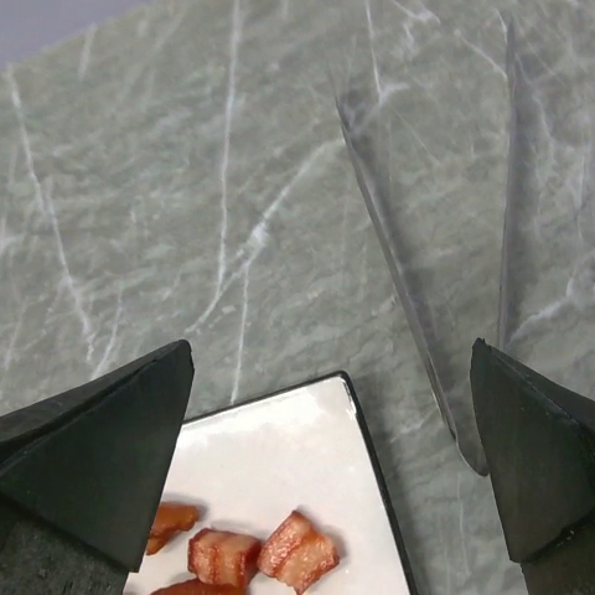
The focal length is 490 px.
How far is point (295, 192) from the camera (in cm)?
33.9
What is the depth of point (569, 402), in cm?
9.7
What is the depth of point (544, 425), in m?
0.09
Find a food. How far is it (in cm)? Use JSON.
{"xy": [221, 557], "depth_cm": 25.0}
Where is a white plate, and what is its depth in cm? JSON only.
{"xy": [274, 455], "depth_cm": 27.4}
